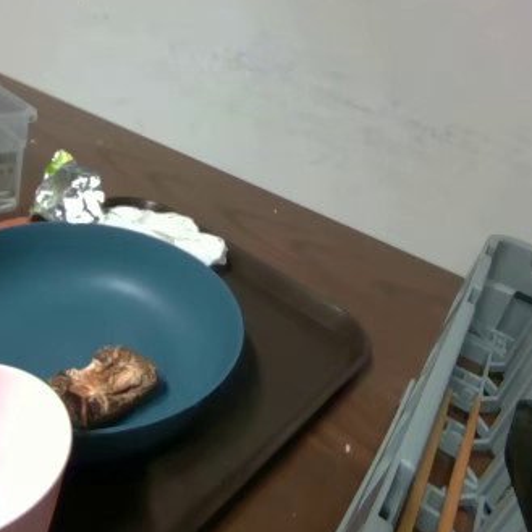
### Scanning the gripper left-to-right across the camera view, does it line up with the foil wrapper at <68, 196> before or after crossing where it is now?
Before.

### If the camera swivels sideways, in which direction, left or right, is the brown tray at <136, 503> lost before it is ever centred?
Right.

